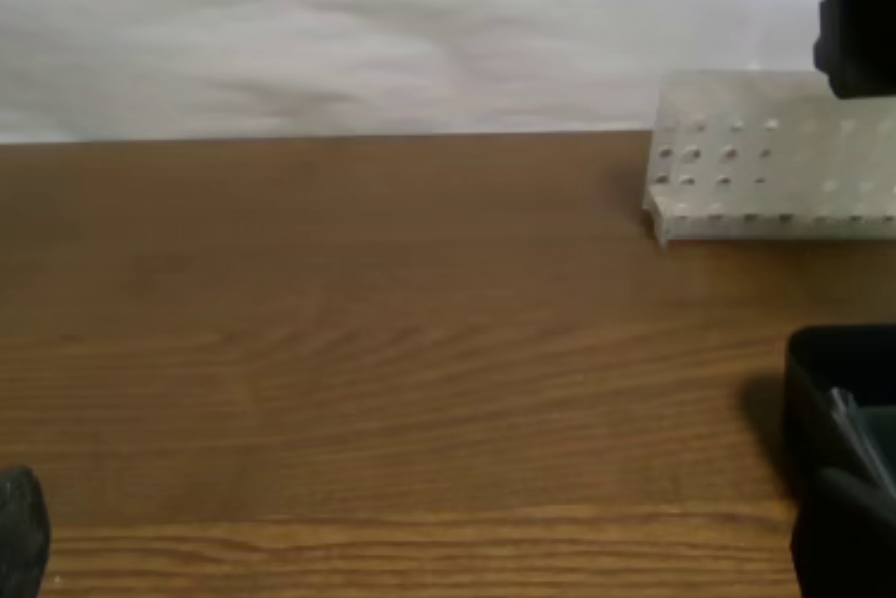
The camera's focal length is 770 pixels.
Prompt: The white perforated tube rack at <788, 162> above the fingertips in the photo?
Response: Yes.

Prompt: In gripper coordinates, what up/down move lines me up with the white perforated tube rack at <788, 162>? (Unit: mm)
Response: You'd move 92 millimetres down.

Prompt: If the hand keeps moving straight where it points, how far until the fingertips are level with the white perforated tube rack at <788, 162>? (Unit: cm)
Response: That'd be 36.8 centimetres.

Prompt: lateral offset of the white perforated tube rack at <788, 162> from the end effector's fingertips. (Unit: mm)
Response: It comes to 214 millimetres to the right.

